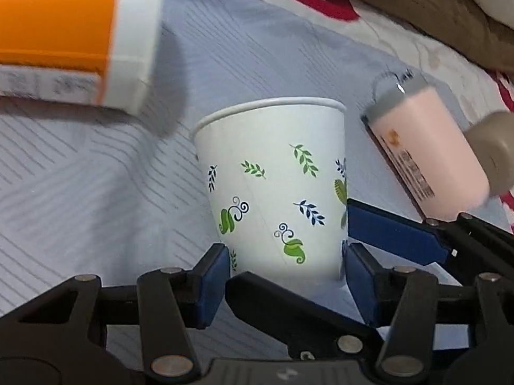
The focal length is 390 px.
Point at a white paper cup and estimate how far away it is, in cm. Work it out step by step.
Location: (272, 157)
Edges: (209, 197), (346, 194)
Span in pixels = √((346 - 209)² + (197 - 194)²) = 137 px
Actual span ≈ 5.2 cm
Distance from the camera = focal length · actual span / span in pixels = 390 · 5.2 / 137 = 14.8 cm
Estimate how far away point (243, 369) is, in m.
0.060
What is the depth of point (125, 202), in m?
0.166
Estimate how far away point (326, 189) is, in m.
0.143
